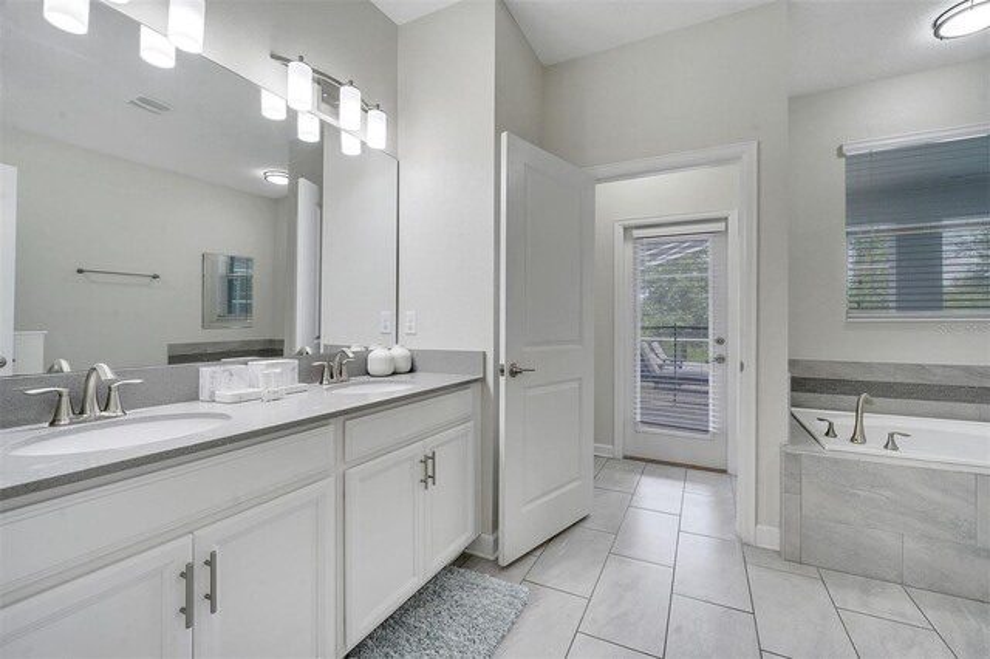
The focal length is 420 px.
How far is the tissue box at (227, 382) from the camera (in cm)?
143.3
